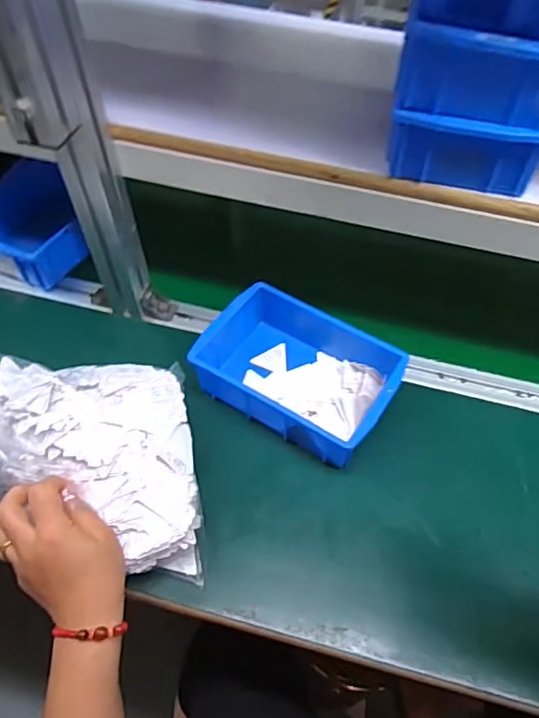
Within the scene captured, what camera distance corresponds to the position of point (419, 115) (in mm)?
429

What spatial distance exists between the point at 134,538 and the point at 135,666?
370 millimetres

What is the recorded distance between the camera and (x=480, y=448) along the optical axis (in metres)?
0.574

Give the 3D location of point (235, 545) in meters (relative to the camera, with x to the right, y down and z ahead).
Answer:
(-0.031, 0.176, 0.511)

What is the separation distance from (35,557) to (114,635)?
0.289 ft

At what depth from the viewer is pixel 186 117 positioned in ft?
2.269

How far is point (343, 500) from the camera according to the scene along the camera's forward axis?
0.542 metres

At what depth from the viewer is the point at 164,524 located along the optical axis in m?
0.478

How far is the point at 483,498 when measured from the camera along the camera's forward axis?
0.540 metres

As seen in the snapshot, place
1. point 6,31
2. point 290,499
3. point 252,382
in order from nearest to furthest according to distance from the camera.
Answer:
point 6,31 → point 290,499 → point 252,382

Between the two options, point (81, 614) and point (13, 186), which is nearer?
point (81, 614)

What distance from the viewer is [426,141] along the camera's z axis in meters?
0.446

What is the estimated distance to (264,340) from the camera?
66.0 centimetres

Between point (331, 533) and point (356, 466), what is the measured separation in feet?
0.262

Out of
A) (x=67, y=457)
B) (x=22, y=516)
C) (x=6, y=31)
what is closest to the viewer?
(x=6, y=31)

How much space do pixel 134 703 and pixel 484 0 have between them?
0.907m

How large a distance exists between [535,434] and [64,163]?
1.816 feet

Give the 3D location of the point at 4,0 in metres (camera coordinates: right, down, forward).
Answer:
(-0.176, -0.239, 0.381)

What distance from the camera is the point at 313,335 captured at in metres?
0.639

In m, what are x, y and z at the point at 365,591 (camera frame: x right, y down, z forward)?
(0.088, 0.213, 0.490)

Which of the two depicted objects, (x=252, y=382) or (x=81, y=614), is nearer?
(x=81, y=614)

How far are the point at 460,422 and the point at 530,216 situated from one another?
235 mm
